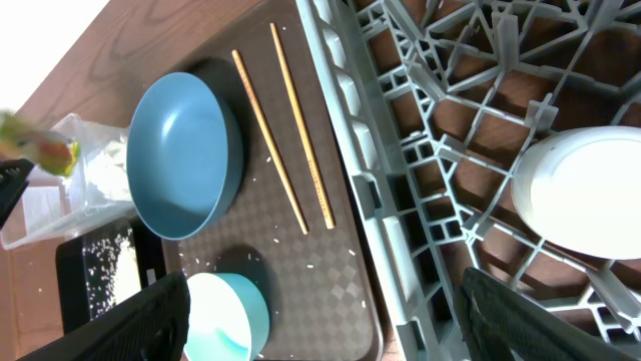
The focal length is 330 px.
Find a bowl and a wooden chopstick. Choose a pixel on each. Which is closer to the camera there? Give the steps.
Bowl: pixel (185, 143), depth ≈ 44.6 cm
Wooden chopstick: pixel (265, 130), depth ≈ 37.0 cm
Compare the depths: 37.0 < 44.6
Closer to the camera: wooden chopstick
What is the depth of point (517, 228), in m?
0.239
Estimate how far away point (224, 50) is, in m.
0.410
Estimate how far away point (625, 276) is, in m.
0.214
